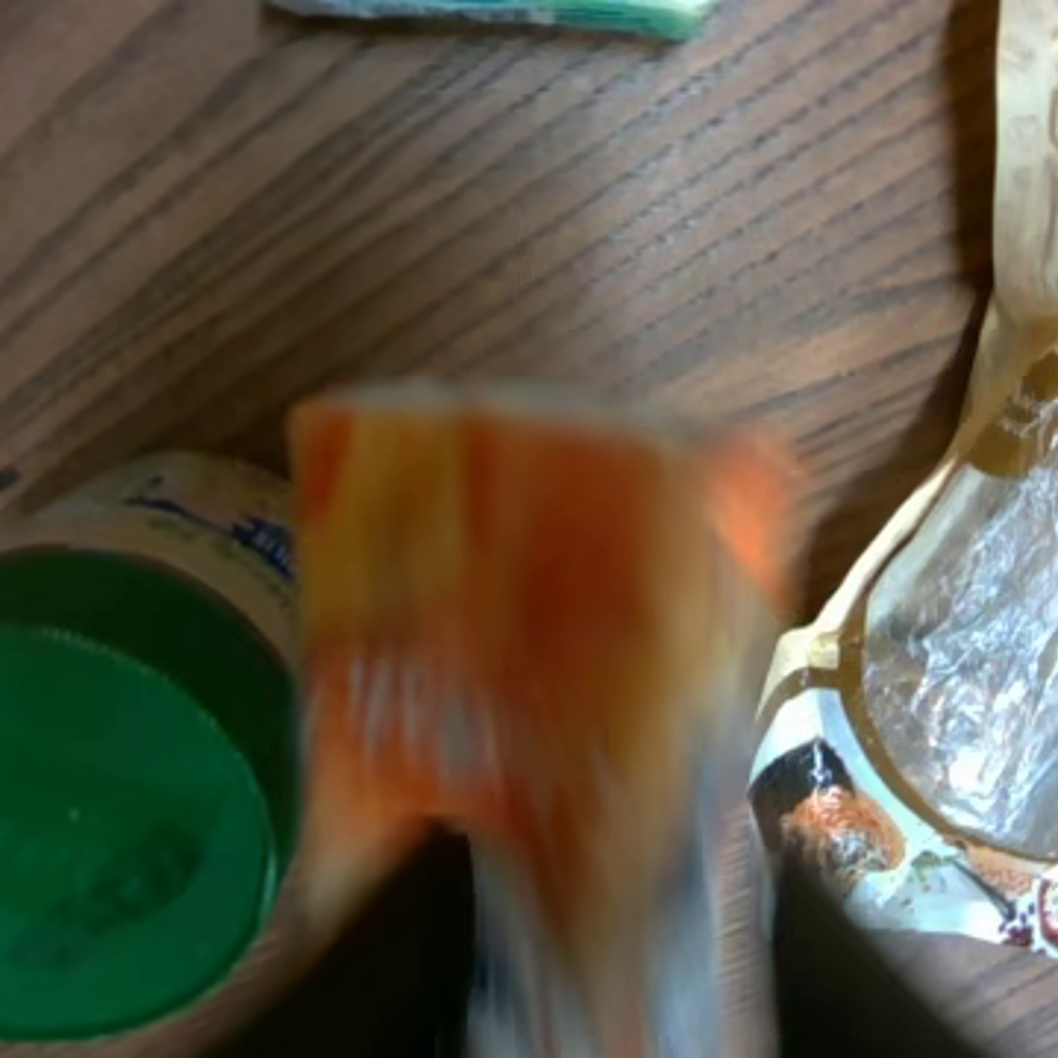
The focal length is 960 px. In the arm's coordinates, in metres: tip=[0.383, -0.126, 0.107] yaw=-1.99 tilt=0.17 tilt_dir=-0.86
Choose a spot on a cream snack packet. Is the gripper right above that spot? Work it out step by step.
Cream snack packet: pixel (1056, 689)
Spot straight below the gripper: (569, 528)
Offset right in the picture: about 0.096 m
Offset up in the picture: about -0.025 m
Picture right, in the arm's axes = (cos(yaw), sin(yaw)) = (cos(-1.99), sin(-1.99)) = (-0.407, -0.913)
Picture up, in the arm's axes = (-sin(yaw), cos(yaw)) = (0.913, -0.407)
Move = offset right * picture right + offset up * picture up = 0.096 * (-0.407, -0.913) + (-0.025) * (0.913, -0.407) = (-0.062, -0.077) m
Goal = tip + move = (0.383, -0.126) + (-0.062, -0.077) = (0.321, -0.203) m
Length of the move = sqrt((-0.062)^2 + (-0.077)^2) = 0.099 m
Lined up (within 0.02 m)? 0.099 >= 0.02, so no
